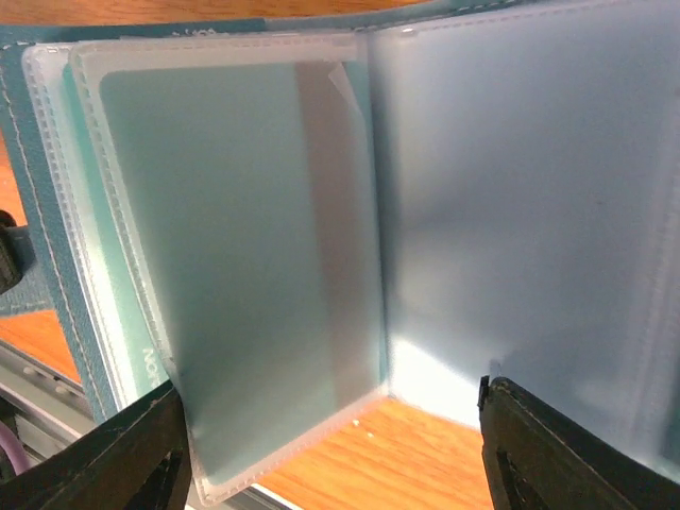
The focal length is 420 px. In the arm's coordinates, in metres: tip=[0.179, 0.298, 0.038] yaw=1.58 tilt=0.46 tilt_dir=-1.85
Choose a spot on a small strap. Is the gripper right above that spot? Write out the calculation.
Small strap: pixel (27, 294)
Where the gripper would land: (373, 355)
Error right in the picture ≈ -0.069 m
Error up in the picture ≈ 0.023 m
Picture right, in the arm's axes = (cos(yaw), sin(yaw)) = (cos(1.58), sin(1.58)) = (-0.009, 1.000)
Picture up, in the arm's axes = (-sin(yaw), cos(yaw)) = (-1.000, -0.009)
Move = error right × picture right + error up × picture up = -0.069 × (-0.009, 1.000) + 0.023 × (-1.000, -0.009) = (-0.022, -0.069) m
Target = tip + move = (0.179, 0.298) + (-0.022, -0.069) = (0.157, 0.229) m
Distance to move = √((-0.022)² + (-0.069)²) = 0.072 m
Lined up (within 0.02 m)? 0.072 ≥ 0.02, so no
